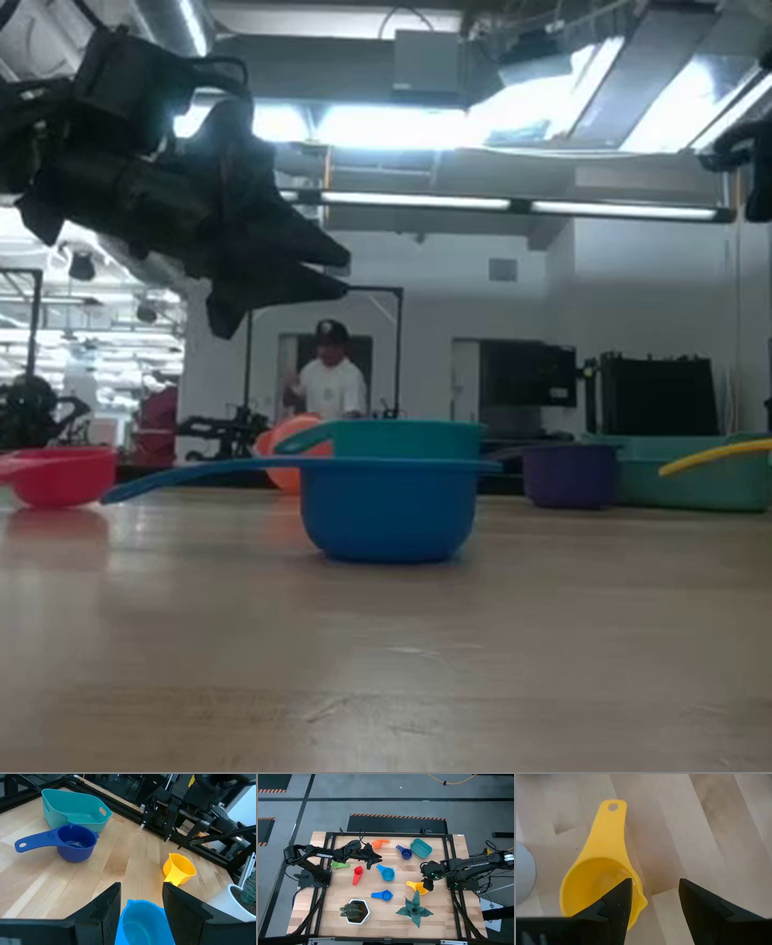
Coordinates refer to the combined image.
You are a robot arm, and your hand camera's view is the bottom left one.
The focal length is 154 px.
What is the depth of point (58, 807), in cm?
38.8
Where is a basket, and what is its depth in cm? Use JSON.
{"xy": [55, 814], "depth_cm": 31.5}
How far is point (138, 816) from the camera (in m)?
0.594
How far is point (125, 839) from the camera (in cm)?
46.1
